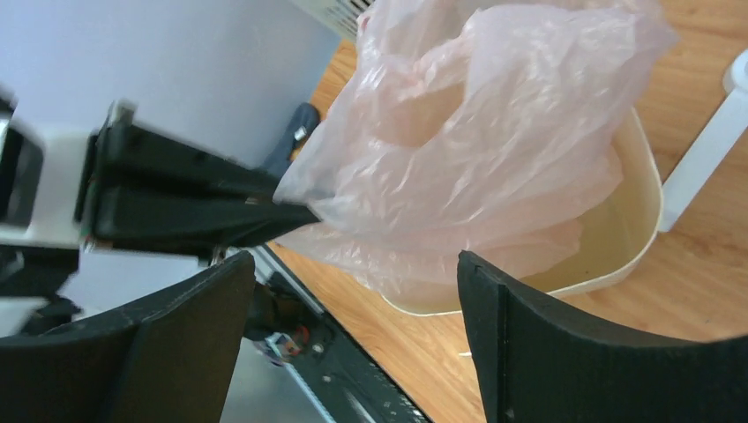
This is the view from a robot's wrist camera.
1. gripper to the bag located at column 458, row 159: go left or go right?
From the hand's current position, the bag is to the right.
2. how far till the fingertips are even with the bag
To be level with the bag, the gripper must still advance 6.7 cm.
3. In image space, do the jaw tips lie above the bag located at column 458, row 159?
No.
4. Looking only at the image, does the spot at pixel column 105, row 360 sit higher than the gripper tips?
No.
